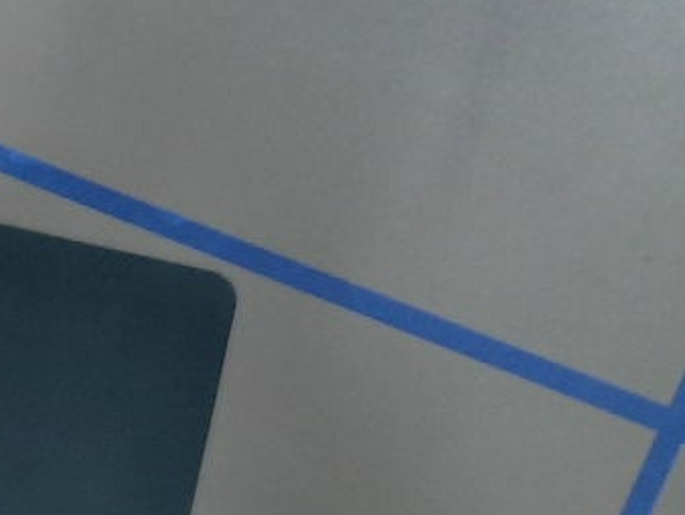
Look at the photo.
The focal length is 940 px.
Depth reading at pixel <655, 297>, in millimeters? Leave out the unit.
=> 354
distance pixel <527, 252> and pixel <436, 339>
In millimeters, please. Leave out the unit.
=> 46
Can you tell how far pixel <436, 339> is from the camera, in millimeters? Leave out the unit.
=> 354
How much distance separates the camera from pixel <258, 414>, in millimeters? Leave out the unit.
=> 354
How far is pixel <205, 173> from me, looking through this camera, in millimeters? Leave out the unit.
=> 355
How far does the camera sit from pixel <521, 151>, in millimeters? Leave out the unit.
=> 354
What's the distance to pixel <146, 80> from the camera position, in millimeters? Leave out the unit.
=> 356
